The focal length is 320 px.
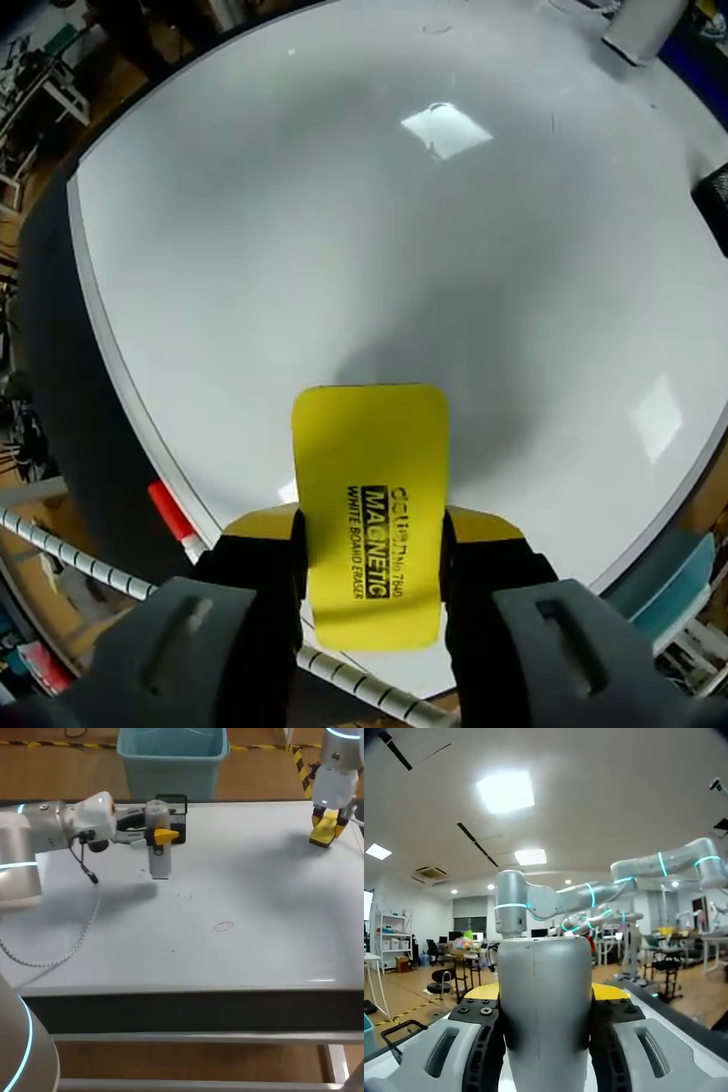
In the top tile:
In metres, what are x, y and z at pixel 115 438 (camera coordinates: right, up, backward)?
(-0.161, -0.047, -0.157)

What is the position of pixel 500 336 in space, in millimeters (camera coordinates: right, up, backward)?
(66, 14, -145)

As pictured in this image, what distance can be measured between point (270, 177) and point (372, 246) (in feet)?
0.259

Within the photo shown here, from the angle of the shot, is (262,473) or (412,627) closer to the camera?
(412,627)

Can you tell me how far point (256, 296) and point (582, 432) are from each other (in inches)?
7.29

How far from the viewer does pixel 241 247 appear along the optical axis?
0.158 meters

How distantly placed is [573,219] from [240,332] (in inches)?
7.88

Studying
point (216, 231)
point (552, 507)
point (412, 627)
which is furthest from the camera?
point (216, 231)

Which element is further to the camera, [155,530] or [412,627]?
[155,530]

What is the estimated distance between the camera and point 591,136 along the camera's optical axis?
0.488 ft

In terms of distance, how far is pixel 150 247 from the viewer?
164mm

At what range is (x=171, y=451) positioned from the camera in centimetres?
15.2

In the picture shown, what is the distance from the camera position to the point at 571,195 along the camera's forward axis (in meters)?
0.147

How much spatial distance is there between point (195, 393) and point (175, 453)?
3.8 cm

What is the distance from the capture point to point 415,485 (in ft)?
0.293

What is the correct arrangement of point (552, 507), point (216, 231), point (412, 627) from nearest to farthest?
point (412, 627)
point (552, 507)
point (216, 231)

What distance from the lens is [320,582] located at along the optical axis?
87 millimetres

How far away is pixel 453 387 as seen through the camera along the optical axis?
14.5 centimetres

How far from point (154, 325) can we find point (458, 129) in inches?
8.70

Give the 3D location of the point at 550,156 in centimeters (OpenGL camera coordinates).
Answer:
(11.9, 13.6, -15.0)

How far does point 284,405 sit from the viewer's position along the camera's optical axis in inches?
5.89

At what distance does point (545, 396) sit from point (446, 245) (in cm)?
9.1
